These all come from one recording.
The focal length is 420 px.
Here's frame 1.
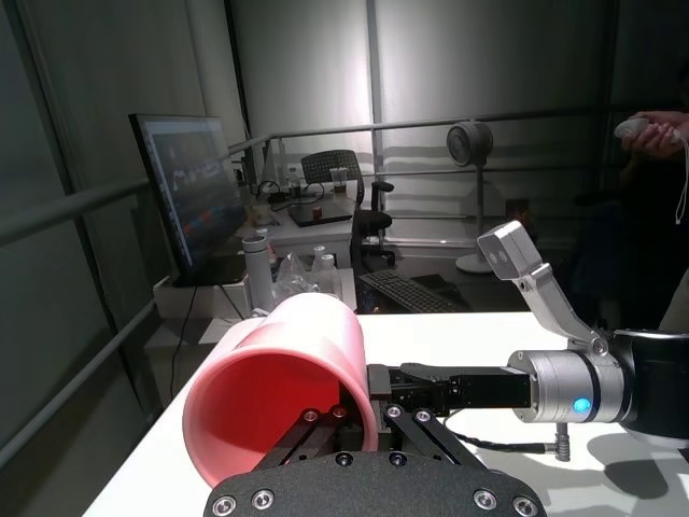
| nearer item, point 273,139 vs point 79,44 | Point 79,44 |
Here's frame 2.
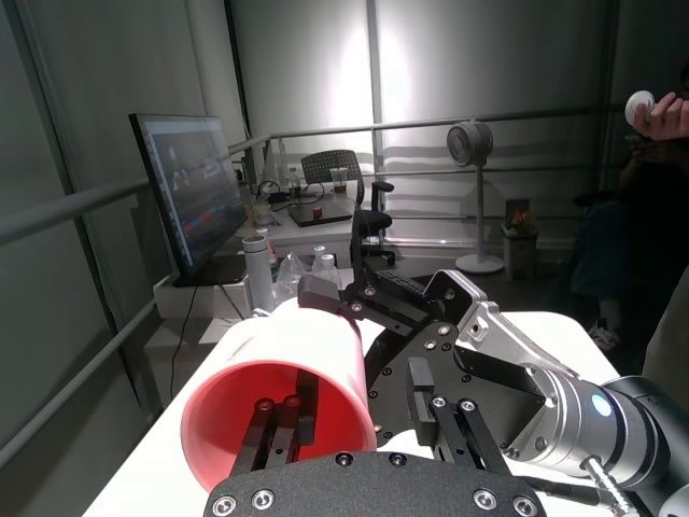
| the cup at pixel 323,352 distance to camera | 0.15 metres |
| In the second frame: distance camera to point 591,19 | 2.71 metres |
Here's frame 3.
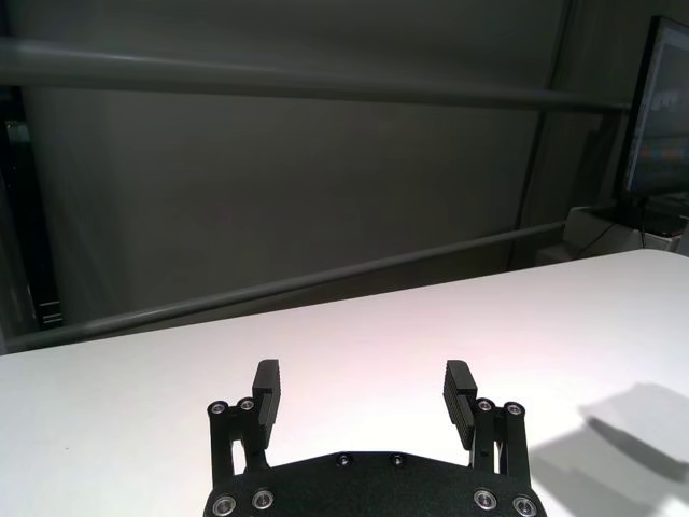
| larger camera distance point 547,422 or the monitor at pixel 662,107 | The monitor at pixel 662,107 |
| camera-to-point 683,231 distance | 1.07 metres |
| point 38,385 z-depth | 0.32 metres |
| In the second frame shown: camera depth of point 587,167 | 2.99 metres |
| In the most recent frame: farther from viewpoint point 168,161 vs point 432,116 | Point 432,116 |
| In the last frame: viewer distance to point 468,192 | 1.28 metres |
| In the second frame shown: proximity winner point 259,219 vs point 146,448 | Point 146,448 |
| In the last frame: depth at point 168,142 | 0.75 metres |
